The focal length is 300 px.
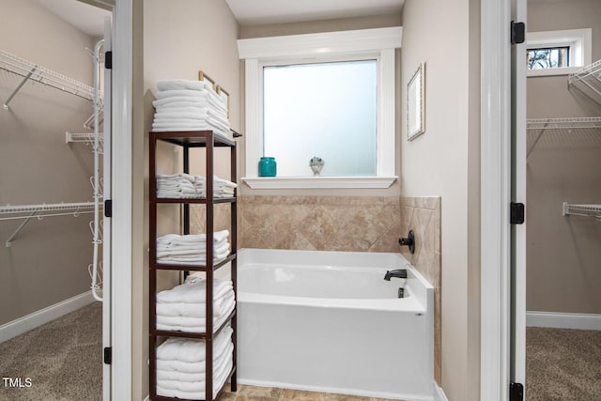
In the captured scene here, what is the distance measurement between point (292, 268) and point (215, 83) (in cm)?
167

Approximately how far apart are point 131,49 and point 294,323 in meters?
1.65

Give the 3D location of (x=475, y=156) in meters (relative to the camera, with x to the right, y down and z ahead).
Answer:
(0.73, -0.18, 1.23)

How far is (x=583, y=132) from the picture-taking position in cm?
228

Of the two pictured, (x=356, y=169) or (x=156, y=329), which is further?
(x=356, y=169)

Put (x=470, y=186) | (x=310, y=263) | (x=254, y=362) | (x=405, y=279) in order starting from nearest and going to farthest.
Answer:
(x=470, y=186) → (x=254, y=362) → (x=405, y=279) → (x=310, y=263)

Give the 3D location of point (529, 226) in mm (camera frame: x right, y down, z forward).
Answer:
(1815, 209, 2344)

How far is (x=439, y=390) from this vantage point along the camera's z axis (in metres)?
1.54

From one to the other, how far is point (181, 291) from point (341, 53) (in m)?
2.42

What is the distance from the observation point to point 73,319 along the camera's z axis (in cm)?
262

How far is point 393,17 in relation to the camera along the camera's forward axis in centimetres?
265

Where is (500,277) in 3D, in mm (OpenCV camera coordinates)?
(790, 305, 1170)

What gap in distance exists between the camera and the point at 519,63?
1156mm

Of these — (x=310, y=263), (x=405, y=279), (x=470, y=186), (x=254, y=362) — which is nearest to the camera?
(x=470, y=186)

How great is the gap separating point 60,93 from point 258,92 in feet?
5.86

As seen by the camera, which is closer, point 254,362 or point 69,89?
point 254,362

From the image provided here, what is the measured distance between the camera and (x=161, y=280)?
1.53 metres

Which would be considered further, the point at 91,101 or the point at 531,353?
the point at 91,101

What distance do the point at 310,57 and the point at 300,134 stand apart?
2.38 feet

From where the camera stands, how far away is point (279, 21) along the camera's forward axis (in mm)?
2771

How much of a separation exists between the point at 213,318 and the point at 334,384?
823 millimetres

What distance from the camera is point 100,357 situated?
203 cm

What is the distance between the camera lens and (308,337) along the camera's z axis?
5.56 ft
